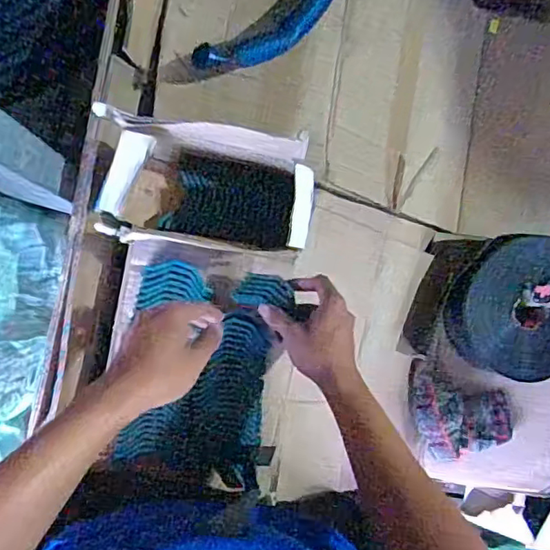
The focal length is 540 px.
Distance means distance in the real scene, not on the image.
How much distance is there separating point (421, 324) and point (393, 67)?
38.2 centimetres

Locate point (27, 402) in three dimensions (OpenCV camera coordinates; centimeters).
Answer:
(-31.7, 16.5, 71.1)

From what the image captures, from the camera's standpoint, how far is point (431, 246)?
0.868 metres

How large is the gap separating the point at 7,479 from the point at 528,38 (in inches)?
39.87

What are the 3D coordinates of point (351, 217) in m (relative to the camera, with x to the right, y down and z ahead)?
(0.102, -0.076, 0.724)

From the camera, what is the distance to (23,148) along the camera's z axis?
49.1 centimetres

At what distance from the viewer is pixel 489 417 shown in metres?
0.865

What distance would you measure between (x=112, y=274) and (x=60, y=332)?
9.8 centimetres

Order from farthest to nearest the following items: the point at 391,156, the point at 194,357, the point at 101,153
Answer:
the point at 391,156, the point at 101,153, the point at 194,357

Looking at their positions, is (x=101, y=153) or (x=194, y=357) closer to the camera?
(x=194, y=357)

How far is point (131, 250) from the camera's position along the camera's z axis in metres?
0.643

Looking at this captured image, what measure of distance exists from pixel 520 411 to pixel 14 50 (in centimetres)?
85.6

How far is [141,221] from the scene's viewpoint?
0.632m

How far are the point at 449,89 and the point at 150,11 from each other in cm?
47.2

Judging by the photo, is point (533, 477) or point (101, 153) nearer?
point (101, 153)

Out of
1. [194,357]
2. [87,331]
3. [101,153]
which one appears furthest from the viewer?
[87,331]

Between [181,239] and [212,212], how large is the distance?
0.242 feet

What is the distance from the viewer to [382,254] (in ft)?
2.560

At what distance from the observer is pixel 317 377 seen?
522mm

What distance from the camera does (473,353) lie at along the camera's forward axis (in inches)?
32.82

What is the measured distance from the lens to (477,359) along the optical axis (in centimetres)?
83.3

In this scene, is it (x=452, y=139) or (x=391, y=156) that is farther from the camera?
(x=452, y=139)

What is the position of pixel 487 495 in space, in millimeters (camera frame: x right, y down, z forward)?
(439, 455, 1065)
